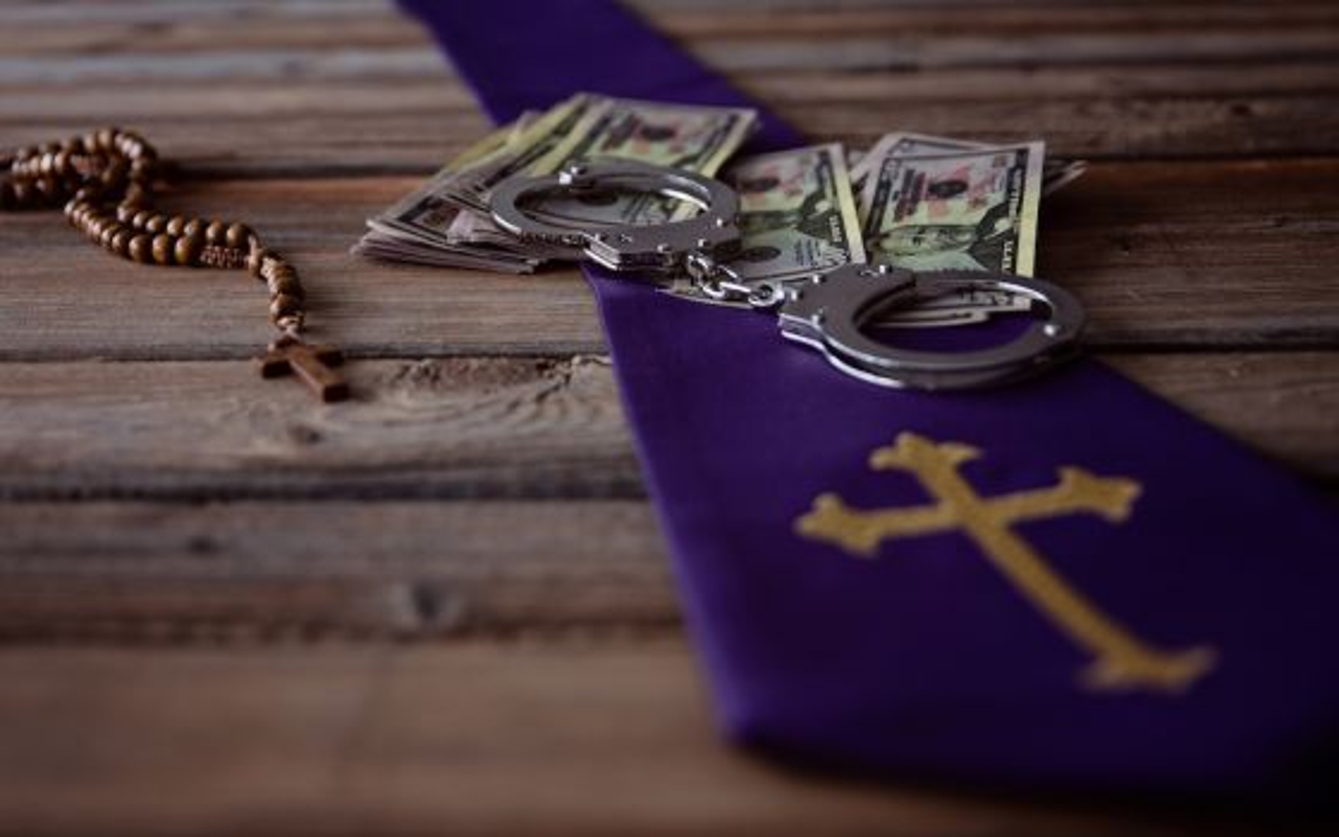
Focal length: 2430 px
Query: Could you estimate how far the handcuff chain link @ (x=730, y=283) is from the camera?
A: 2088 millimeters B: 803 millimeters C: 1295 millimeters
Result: B: 803 millimeters
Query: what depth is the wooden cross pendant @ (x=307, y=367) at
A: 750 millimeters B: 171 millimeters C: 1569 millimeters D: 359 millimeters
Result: A: 750 millimeters
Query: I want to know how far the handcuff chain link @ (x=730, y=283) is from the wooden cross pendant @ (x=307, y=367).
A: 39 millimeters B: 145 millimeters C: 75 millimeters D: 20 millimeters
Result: B: 145 millimeters
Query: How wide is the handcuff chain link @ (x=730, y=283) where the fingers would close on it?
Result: 10 millimeters
